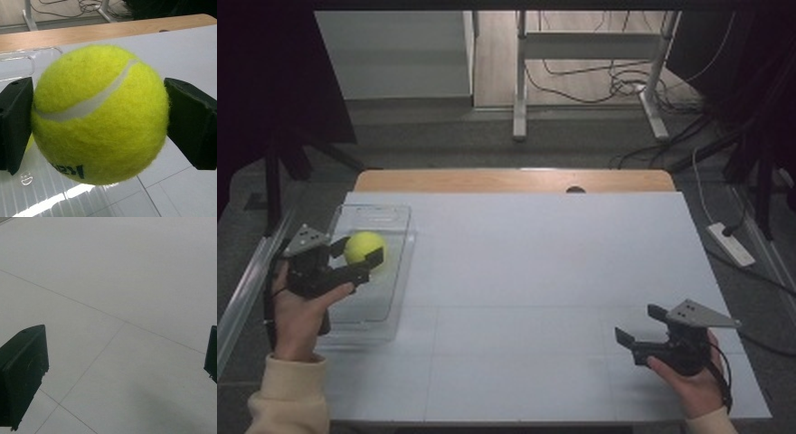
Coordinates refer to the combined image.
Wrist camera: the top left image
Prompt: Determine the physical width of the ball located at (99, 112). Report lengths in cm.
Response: 5.5 cm

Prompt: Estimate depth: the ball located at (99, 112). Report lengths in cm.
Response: 6.4 cm

